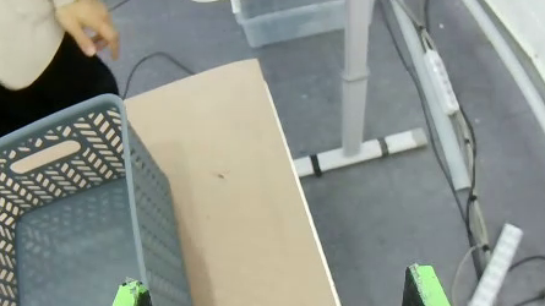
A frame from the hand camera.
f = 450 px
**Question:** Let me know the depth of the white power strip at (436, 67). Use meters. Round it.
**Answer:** The white power strip at (436, 67) lies at roughly 1.50 m from the camera.

